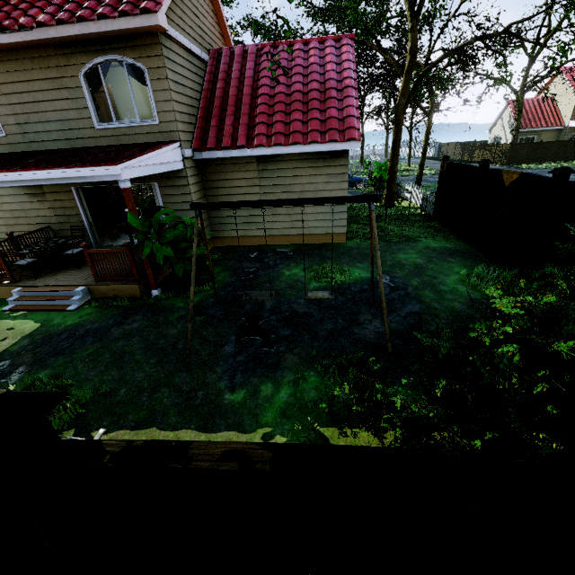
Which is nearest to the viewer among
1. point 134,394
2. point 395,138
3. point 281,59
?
point 134,394

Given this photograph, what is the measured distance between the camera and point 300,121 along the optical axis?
895 cm

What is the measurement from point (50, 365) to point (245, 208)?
716 cm

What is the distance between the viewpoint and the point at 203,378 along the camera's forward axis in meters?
4.66

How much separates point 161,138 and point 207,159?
1578 mm

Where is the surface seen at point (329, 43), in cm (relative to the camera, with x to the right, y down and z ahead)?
(145, -848, 999)

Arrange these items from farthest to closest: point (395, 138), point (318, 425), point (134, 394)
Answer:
point (395, 138)
point (134, 394)
point (318, 425)

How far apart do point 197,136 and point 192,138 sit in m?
0.22

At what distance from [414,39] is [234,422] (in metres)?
15.1

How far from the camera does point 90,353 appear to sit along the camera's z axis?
5.45 m

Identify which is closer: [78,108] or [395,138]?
[78,108]

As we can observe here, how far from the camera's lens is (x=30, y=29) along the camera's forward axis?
720 cm

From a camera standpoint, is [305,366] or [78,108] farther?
[78,108]

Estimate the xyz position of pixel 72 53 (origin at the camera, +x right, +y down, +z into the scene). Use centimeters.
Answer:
(-580, -631, 775)

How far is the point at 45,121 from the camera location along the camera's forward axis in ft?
28.2

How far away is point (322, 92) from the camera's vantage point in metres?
9.36

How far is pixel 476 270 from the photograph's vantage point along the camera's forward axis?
714cm

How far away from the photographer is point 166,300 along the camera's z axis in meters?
7.21

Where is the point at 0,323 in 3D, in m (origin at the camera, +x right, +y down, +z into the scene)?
(-6.65, 0.84, 6.66)

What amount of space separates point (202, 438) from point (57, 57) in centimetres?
1055

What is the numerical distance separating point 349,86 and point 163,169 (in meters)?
6.41

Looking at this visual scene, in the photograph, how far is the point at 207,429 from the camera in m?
3.79

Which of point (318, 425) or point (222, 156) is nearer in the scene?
point (318, 425)
